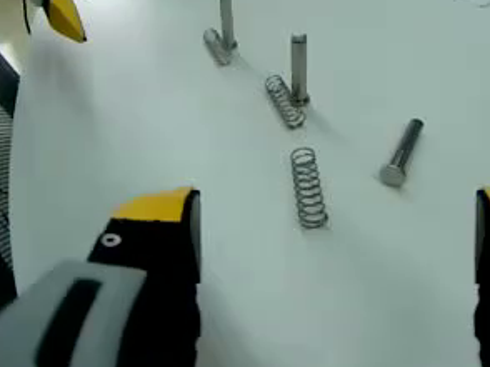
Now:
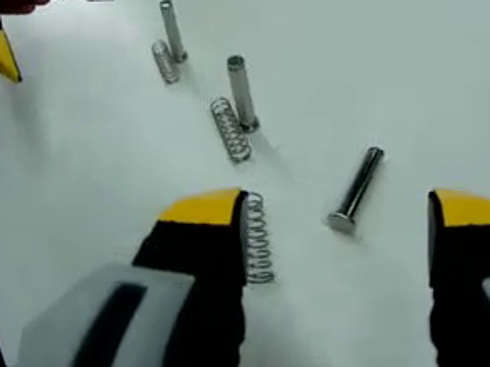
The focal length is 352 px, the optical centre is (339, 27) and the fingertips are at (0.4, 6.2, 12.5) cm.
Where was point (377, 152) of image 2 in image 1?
[418, 123]
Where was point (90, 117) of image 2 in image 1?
[142, 89]
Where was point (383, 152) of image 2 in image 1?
[422, 124]
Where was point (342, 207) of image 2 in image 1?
[391, 161]
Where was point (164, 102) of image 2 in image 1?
[215, 81]
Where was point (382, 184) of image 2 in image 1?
[422, 150]
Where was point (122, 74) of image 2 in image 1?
[172, 57]
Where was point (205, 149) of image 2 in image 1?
[258, 119]
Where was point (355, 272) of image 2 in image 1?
[403, 218]
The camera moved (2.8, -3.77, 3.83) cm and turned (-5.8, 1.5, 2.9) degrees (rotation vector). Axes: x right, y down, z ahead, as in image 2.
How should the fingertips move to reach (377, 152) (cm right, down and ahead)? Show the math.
Match in image 1: (418, 123)
Lens distortion: small
With the camera's turn undone = (418, 123) rotated by (5.8, -1.5, -2.9) degrees = (411, 81)
Parallax in y = 81 - 152 = -71 px
Pixels from centre = 81 - 27 = 54 px
Depth = (focal length × move down - pixels from centre × move ahead) / parallax = (352 × (-3.77) - 54 × 3.83) / (-71) = (-1327.04 - 206.82) / (-71) = -1533.86 / (-71) = 21.6 cm
Right of the camera ≈ 2.5 cm
Down from the camera ≈ 8.1 cm
Offset = (right, down, depth) - fingertips = (2.5, 8.1, 21.6) - (0.4, 6.2, 12.5) = (2.1, 1.9, 9.1) cm
Between the fingers? no
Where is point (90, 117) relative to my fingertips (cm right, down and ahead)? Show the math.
Match in image 1: (142, 89)
Lens distortion: too large to triangulate
Estimated depth ≈ 22.7 cm
Right of the camera ≈ -20.2 cm
Down from the camera ≈ 7.3 cm
Offset = (right, down, depth) - fingertips = (-20.2, 7.3, 22.7) - (0.4, 6.2, 12.5) = (-20.6, 1.1, 10.2) cm
Between the fingers? no
